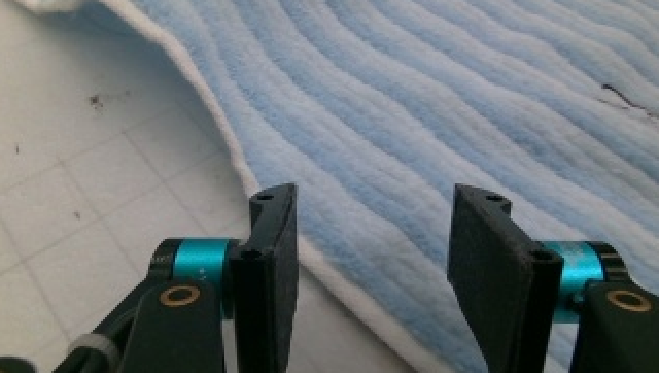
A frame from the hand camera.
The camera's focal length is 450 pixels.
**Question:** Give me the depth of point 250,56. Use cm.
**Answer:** 16 cm

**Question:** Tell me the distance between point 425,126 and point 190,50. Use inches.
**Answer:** 3 in

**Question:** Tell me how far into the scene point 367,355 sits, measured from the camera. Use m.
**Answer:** 0.11 m

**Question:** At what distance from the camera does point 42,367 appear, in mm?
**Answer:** 98 mm

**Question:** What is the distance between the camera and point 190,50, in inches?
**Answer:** 6 in

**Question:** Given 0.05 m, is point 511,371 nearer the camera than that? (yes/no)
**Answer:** No

